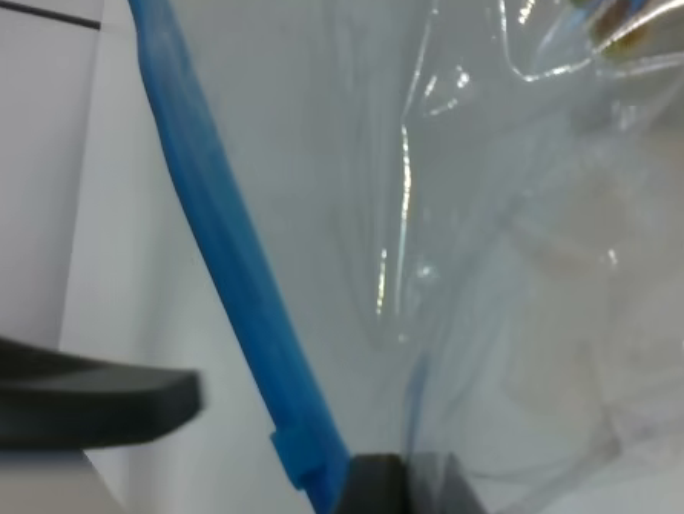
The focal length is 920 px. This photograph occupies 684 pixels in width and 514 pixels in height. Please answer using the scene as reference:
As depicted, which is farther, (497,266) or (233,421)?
(233,421)

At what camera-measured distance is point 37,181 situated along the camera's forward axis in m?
0.782

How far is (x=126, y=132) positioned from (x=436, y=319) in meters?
0.415

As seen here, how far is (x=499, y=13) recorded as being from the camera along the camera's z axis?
13.43 inches

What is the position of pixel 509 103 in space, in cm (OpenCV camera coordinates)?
(6.0, -5.4, 32.9)

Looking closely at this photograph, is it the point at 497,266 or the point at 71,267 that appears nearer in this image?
the point at 497,266

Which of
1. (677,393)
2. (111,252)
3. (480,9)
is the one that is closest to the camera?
(677,393)

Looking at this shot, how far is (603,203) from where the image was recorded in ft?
0.943

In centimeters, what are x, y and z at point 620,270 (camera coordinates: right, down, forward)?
(8.5, 0.4, 27.9)

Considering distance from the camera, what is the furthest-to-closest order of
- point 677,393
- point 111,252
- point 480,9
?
point 111,252, point 480,9, point 677,393

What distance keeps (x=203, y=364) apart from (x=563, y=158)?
0.292m

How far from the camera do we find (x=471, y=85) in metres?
0.350

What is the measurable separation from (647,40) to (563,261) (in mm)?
72

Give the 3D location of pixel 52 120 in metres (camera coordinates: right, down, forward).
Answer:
(-0.238, -0.112, 0.778)

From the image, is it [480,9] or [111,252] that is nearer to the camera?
[480,9]

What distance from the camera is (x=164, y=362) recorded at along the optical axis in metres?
0.585

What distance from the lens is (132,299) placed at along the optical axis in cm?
64.8

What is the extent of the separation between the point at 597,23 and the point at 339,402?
187 mm

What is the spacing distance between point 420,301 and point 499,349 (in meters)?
0.048

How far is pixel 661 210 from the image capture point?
270 mm

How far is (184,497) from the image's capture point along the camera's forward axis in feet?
1.757

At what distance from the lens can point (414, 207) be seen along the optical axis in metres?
0.367

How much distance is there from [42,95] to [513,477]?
1.942 feet
